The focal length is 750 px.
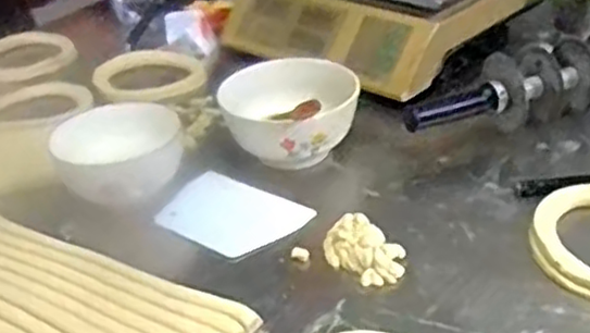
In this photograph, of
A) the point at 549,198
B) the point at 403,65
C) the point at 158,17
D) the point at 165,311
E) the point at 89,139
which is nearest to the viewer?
the point at 165,311

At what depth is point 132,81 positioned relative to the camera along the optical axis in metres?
1.074

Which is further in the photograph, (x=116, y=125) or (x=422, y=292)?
(x=116, y=125)

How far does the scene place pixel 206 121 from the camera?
0.946m

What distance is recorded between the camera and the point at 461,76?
3.372 feet

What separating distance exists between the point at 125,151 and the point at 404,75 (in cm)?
35.4

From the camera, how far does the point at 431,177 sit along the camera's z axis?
80.1 cm

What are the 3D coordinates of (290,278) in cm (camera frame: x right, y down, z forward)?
(-0.4, 10.0, 66.7)

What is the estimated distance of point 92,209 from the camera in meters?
0.765

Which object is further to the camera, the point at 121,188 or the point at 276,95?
the point at 276,95

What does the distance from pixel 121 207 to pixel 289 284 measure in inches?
8.29

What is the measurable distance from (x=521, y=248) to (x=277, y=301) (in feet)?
0.720

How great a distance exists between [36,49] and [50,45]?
2.7cm

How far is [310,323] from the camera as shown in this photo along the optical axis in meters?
0.611

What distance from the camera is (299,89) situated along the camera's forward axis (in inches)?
33.66

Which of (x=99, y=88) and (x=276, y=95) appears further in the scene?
(x=99, y=88)

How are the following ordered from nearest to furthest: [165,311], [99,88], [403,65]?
[165,311] → [403,65] → [99,88]

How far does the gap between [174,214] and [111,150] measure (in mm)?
94

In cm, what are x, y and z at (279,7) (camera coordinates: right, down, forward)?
(-2.2, -22.6, 109.7)

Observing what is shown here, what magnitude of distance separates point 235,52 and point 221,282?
1.756ft

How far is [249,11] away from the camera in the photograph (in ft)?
3.639

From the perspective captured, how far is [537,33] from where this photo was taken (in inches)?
41.36

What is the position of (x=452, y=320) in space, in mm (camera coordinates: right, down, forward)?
(128, 125, 604)
